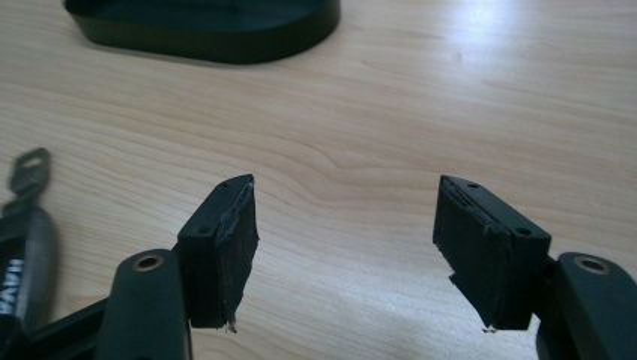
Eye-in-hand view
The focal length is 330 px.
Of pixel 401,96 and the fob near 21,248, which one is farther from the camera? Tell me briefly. I think pixel 401,96.
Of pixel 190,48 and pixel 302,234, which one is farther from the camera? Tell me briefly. I think pixel 190,48.
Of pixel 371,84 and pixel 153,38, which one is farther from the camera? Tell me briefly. I think pixel 153,38.
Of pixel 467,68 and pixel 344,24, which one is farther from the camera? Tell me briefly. I think pixel 344,24.
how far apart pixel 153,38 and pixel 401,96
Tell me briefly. roughly 22 cm
